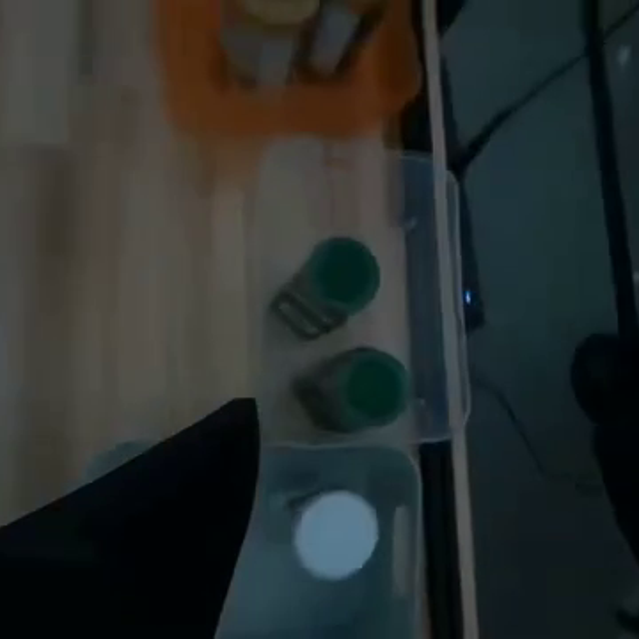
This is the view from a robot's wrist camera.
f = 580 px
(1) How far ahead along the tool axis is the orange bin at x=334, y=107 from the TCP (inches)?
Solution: roughly 15.4 in
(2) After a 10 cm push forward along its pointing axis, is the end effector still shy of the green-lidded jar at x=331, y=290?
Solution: yep
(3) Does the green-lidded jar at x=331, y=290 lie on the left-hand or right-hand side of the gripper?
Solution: left
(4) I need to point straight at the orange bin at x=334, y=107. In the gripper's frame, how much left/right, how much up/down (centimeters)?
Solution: 4.9 cm left / 5.5 cm up
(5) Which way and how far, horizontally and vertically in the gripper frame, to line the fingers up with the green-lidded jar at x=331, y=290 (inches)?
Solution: 1.6 in left / 1.7 in down
